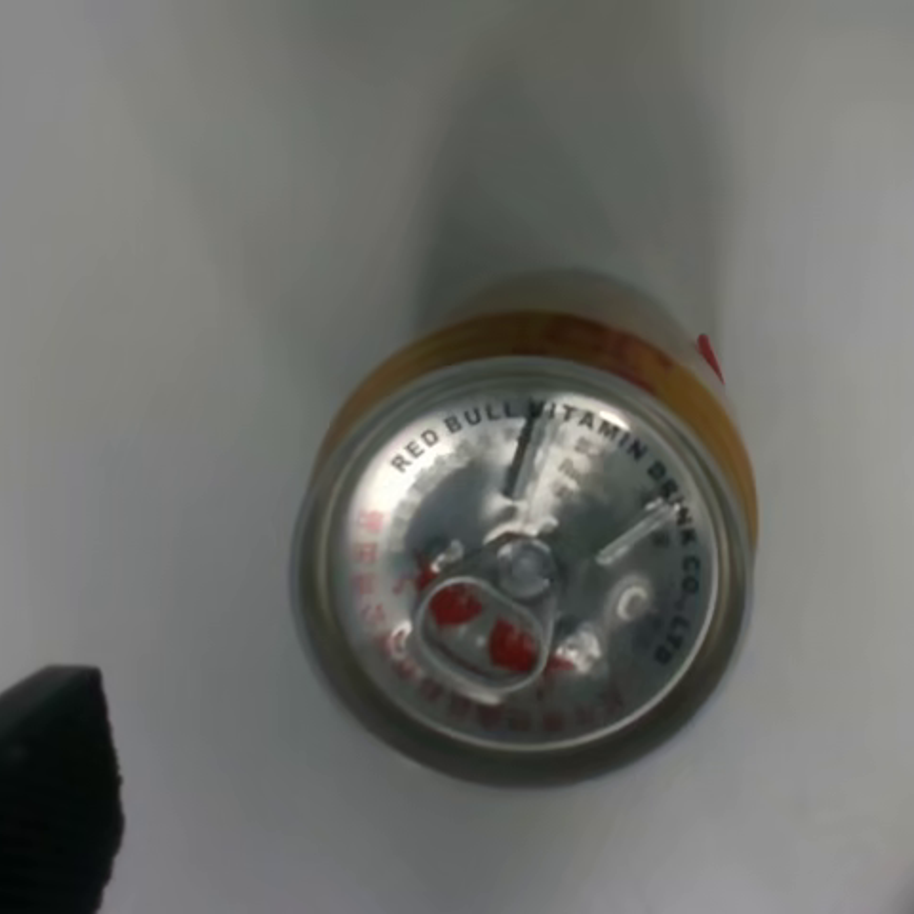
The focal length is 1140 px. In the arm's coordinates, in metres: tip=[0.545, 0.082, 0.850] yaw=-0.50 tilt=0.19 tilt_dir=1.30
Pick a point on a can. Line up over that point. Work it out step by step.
Can: at (524, 551)
Going straight down, the gripper lands at: (614, 652)
Gap right in the picture ≈ -0.011 m
Gap up in the picture ≈ 0.014 m
Picture right, in the arm's axes = (cos(yaw), sin(yaw)) = (cos(-0.50), sin(-0.50)) = (0.878, -0.479)
Picture up, in the arm's axes = (-sin(yaw), cos(yaw)) = (0.479, 0.878)
Move = gap right × picture right + gap up × picture up = -0.011 × (0.878, -0.479) + 0.014 × (0.479, 0.878) = (-0.003, 0.018) m
Goal = tip + move = (0.545, 0.082) + (-0.003, 0.018) = (0.542, 0.100) m
Distance to move = √((-0.003)² + 0.018²) = 0.018 m
Lined up already (within 0.02 m)? 0.018 < 0.02, so yes
